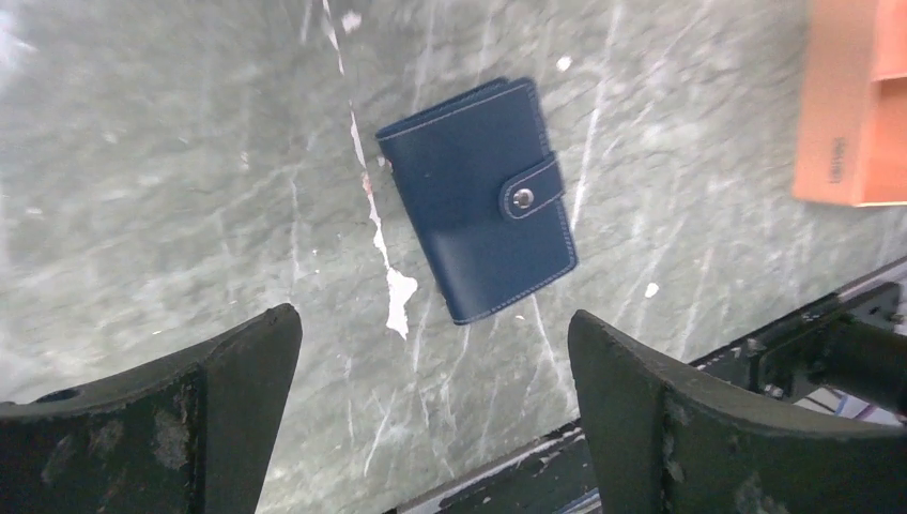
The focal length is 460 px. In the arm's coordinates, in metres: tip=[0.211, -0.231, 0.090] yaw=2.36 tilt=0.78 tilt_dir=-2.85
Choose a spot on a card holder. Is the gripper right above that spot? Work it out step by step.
Card holder: at (467, 150)
Spot straight below the gripper: (365, 259)
Gap right in the image ≈ 0.043 m
Gap up in the image ≈ 0.051 m
Image right, in the arm's axes = (cos(yaw), sin(yaw)) = (cos(2.36), sin(2.36)) = (-0.710, 0.704)
Image up, in the arm's axes = (-sin(yaw), cos(yaw)) = (-0.704, -0.710)
Move = gap right × image right + gap up × image up = 0.043 × (-0.710, 0.704) + 0.051 × (-0.704, -0.710) = (-0.066, -0.006) m
Target = tip + move = (0.211, -0.231) + (-0.066, -0.006) = (0.145, -0.237) m
Length of the move = √((-0.066)² + (-0.006)²) = 0.066 m
Lined up (within 0.02 m)? 0.066 ≥ 0.02, so no
